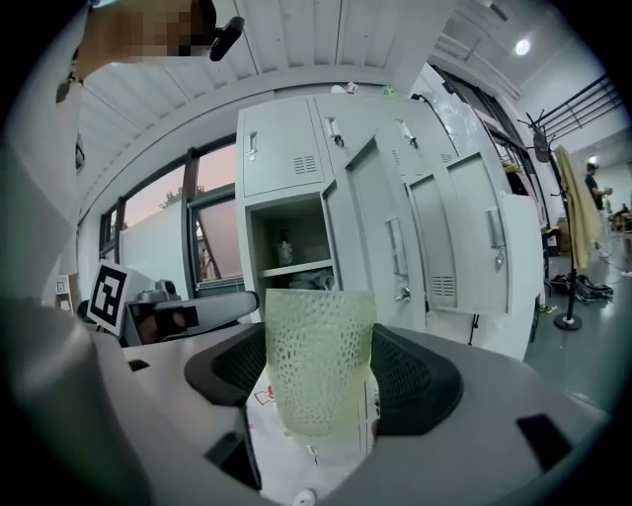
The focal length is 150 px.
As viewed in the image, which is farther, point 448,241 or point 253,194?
point 253,194

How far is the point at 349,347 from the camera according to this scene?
7.3cm

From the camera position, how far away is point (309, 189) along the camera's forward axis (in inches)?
17.04

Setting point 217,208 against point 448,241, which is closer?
point 448,241

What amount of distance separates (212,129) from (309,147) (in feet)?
4.797

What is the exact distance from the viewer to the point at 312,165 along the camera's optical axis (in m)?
0.435

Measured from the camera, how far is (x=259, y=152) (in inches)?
17.31

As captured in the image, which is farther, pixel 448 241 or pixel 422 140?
pixel 422 140

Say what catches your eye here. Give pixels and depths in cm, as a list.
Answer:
- cup [317,347]: 7.2 cm

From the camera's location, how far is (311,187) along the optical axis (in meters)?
0.433

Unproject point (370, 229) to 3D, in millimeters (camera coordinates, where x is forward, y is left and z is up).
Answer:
(278, -104, 45)

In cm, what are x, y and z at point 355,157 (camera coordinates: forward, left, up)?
(26.6, -7.6, 19.1)

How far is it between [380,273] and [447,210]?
0.967 ft

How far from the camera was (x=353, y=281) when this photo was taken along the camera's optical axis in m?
0.354

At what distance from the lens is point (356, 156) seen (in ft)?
0.859

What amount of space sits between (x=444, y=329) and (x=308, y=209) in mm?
686

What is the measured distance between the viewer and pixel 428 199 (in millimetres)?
380

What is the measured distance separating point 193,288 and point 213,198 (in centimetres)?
81.2
